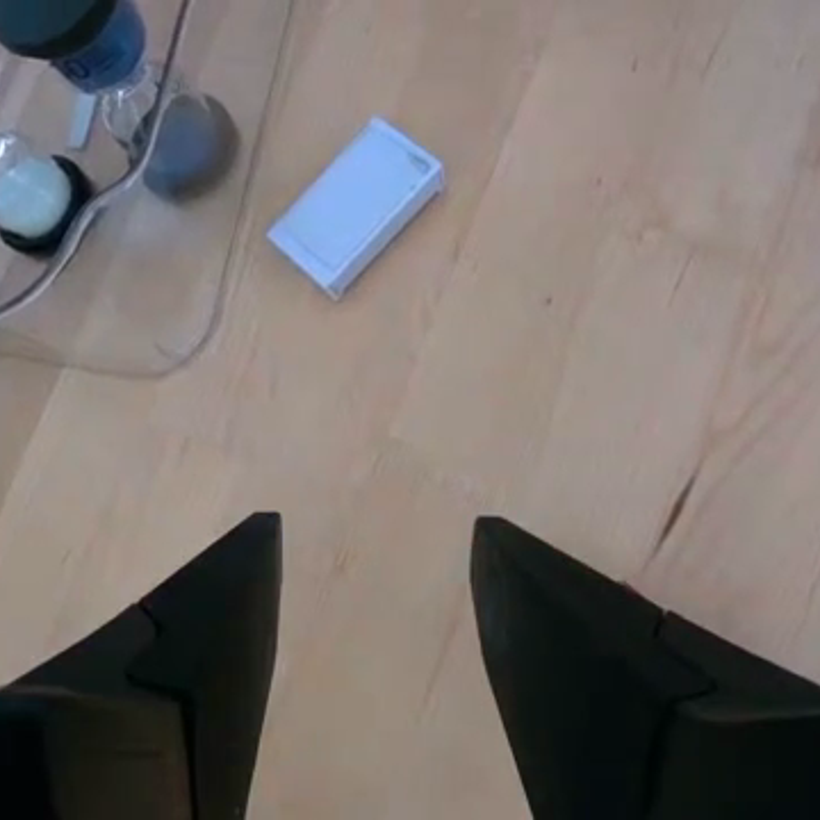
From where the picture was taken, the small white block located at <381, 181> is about 0.271 metres away.
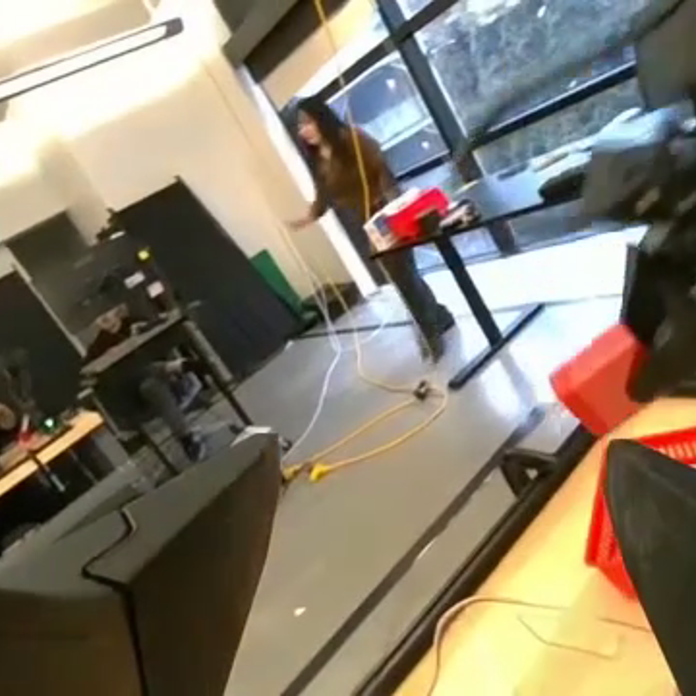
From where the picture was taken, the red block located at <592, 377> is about 0.356 metres away.
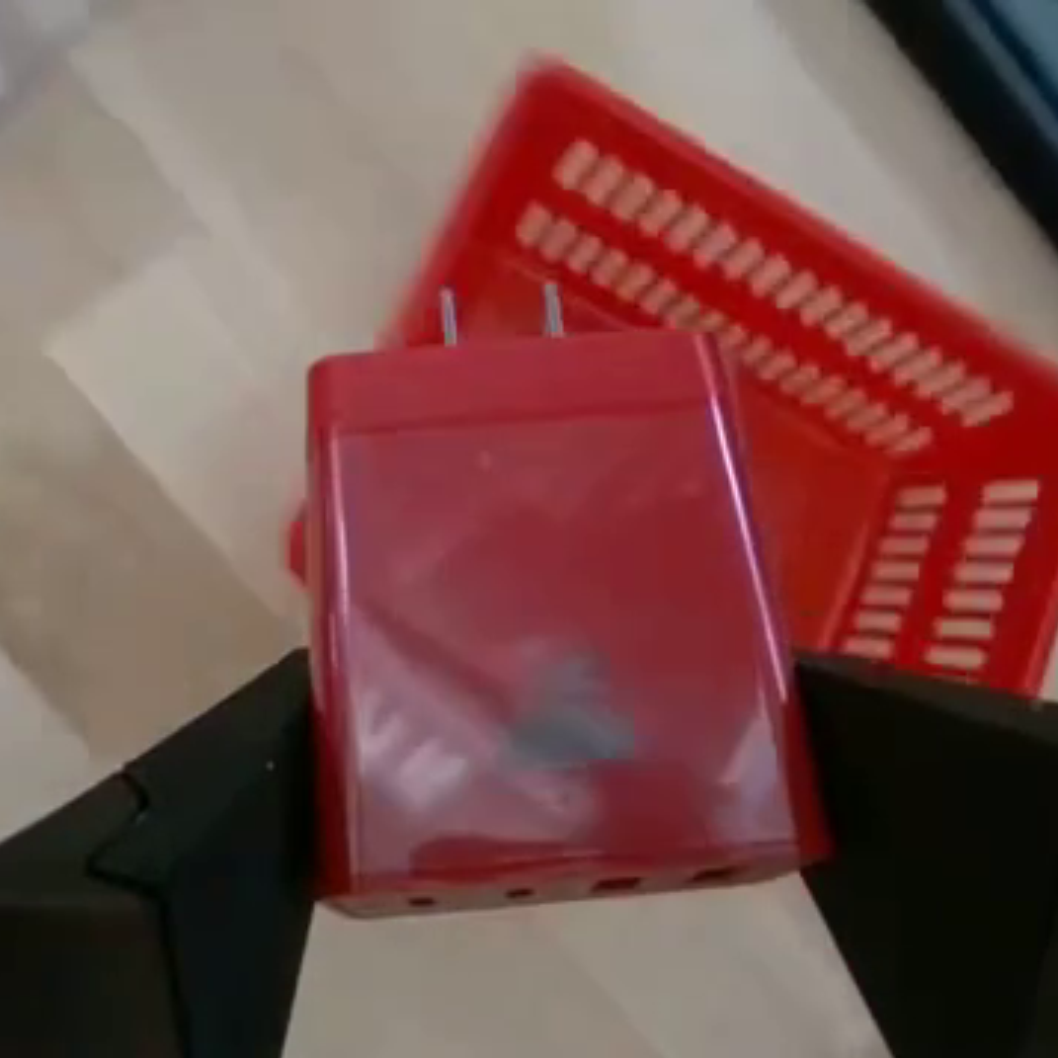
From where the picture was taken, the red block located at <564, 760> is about 0.084 metres away.
